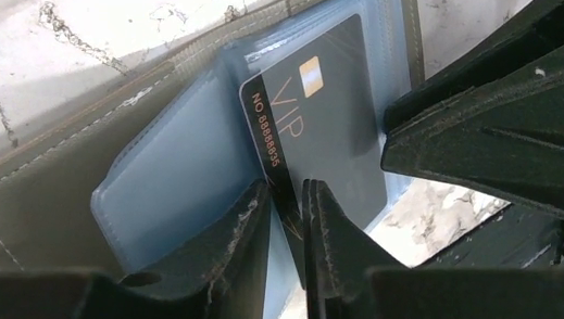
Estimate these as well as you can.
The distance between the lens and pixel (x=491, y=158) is 15.1 cm.
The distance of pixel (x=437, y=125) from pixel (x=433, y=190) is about 10.3 cm.
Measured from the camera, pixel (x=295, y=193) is 15.8 cm away.
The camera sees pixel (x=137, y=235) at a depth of 12.8 cm.
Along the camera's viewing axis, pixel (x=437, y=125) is 14.6 cm out.
